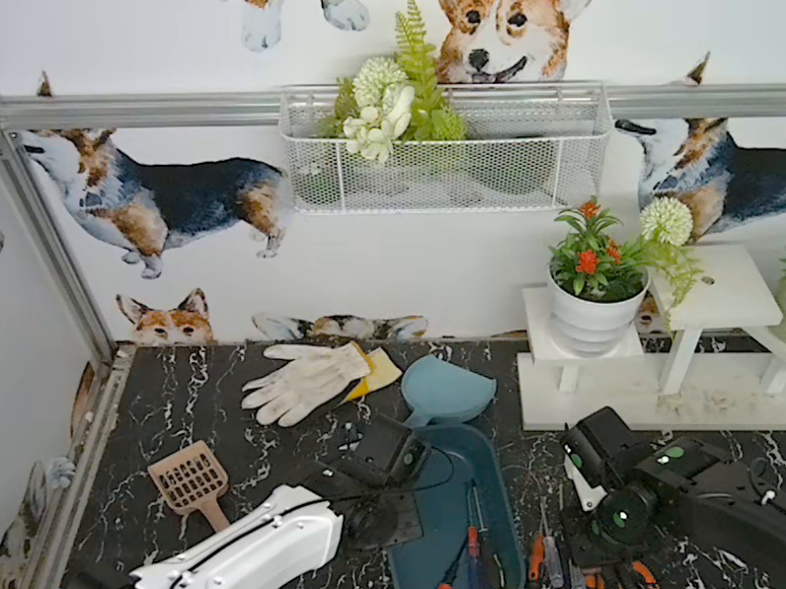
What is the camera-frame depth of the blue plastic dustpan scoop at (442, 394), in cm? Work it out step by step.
Edge pixels: (400, 377), (484, 410)
Physical size ≈ 14.5 cm
Apparent size = √((484 − 400)² + (410 − 377)²) = 90 px
Focal length ≈ 740 px
Depth = focal length × physical size ÷ apparent size = 740 × 14.5 ÷ 90 = 119.2 cm
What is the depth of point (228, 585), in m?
0.514
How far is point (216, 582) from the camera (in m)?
0.510
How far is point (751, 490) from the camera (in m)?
0.590
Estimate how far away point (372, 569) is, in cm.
97.3
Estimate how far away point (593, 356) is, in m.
0.996
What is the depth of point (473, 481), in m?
1.002
